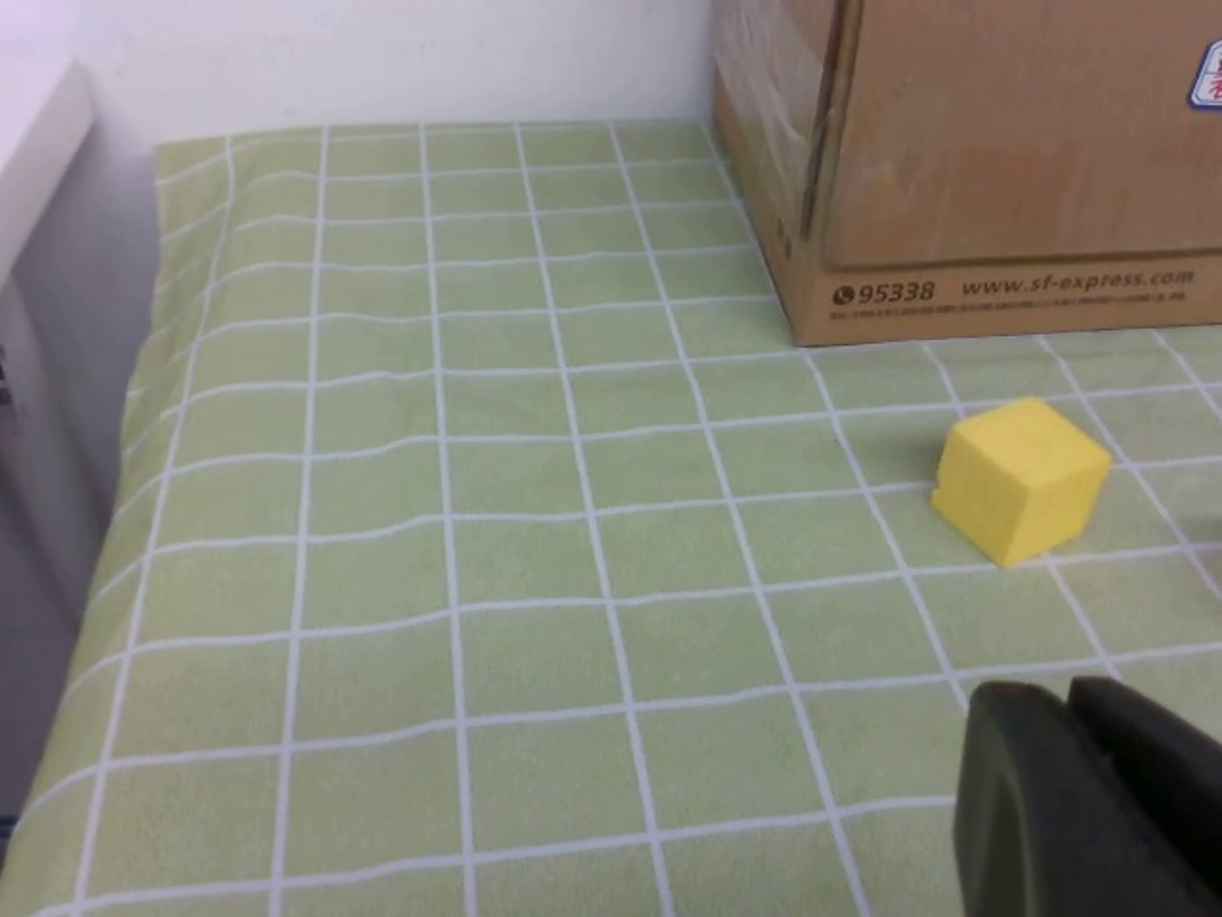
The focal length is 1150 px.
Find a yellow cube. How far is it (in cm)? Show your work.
Pixel: (1022, 480)
Endpoints: (951, 427), (1081, 530)
Span in the image = √((1081 - 951)² + (530 - 427)²) = 166 px
True span ≈ 5.6 cm
Distance = focal length · true span / span in the image = 1150 · 5.6 / 166 = 38.8 cm
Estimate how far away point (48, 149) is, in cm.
55.4
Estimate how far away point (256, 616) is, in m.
0.360
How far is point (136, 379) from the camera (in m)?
0.498
